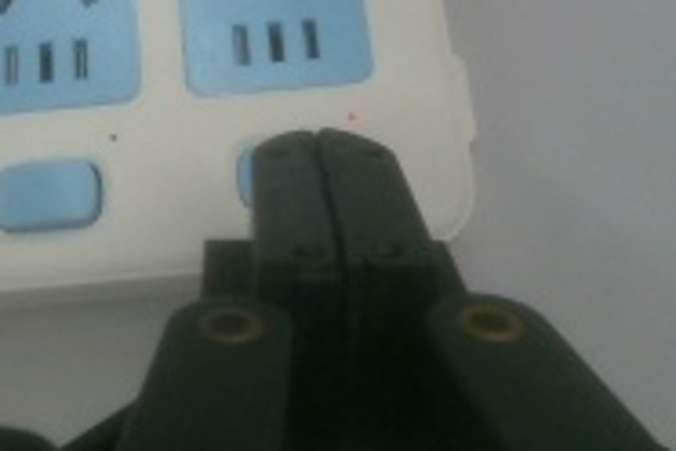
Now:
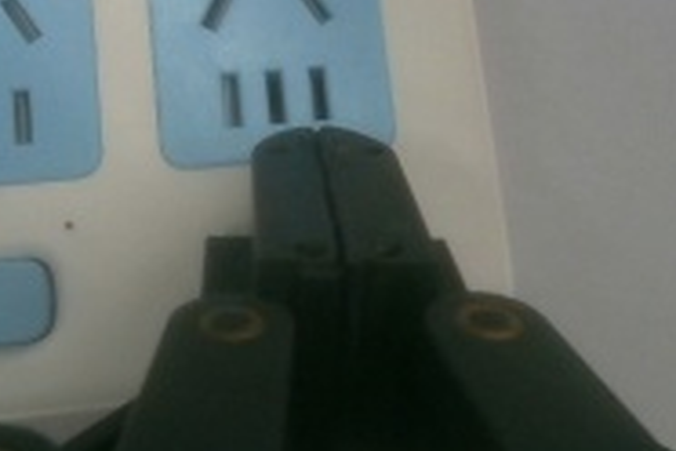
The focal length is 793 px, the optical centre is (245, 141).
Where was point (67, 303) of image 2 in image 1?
[111, 195]
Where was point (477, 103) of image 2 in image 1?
[441, 46]
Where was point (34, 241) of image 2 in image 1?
[87, 149]
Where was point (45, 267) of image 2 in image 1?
[95, 168]
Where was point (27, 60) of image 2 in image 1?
[85, 18]
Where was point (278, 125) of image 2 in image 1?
[277, 63]
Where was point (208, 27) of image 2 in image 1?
out of view
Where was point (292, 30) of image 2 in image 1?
out of view
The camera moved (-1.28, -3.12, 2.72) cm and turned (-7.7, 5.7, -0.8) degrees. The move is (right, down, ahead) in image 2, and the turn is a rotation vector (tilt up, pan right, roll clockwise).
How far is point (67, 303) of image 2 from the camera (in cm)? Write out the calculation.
In image 1: (111, 195)
Lens distortion: small
Without the rotation = (111, 195) rotated by (7.7, -5.7, 0.8) degrees = (28, 86)
Disparity in y = 86 − 303 = -217 px
Pixels from centre = 86 − 141 = -55 px
Depth = (focal length × move down − pixels from centre × move ahead) ÷ disparity = (793 × (-3.12) − (-55) × 2.72) ÷ (-217) = (-2474.16 − (-149.6)) ÷ (-217) = -2324.56 ÷ (-217) = 10.7 cm
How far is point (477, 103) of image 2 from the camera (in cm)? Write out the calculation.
In image 1: (441, 46)
Lens distortion: small
Without the rotation = (441, 46) rotated by (7.7, -5.7, 0.8) degrees = (365, -59)
Disparity in y = -59 − 103 = -162 px
Pixels from centre = -59 − 141 = -200 px
Depth = (focal length × move down − pixels from centre × move ahead) ÷ disparity = (793 × (-3.12) − (-200) × 2.72) ÷ (-162) = (-2474.16 − (-544)) ÷ (-162) = -1930.16 ÷ (-162) = 11.9 cm
